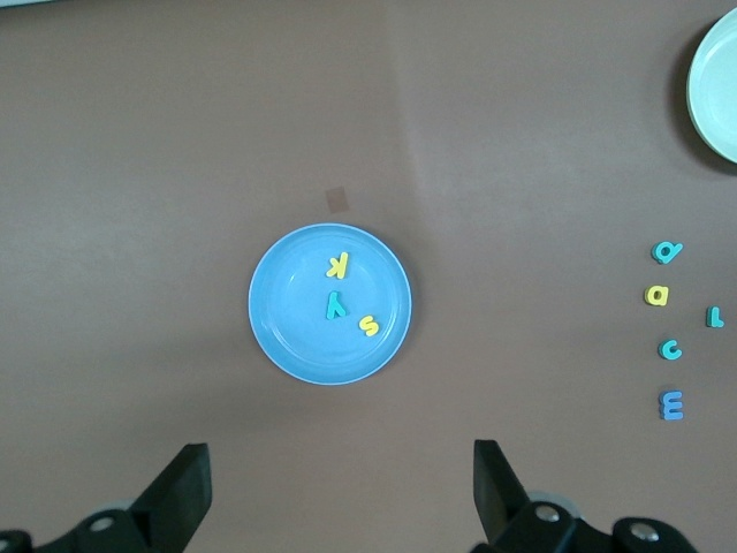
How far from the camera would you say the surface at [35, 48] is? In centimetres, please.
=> 54.5 centimetres
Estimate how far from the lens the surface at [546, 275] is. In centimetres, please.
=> 56.1 centimetres
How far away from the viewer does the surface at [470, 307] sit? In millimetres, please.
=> 565 millimetres
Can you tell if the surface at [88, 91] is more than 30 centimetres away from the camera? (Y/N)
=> Y
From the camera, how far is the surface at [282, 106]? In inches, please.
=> 21.6 inches
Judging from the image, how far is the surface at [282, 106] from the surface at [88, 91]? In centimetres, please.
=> 24.3 centimetres
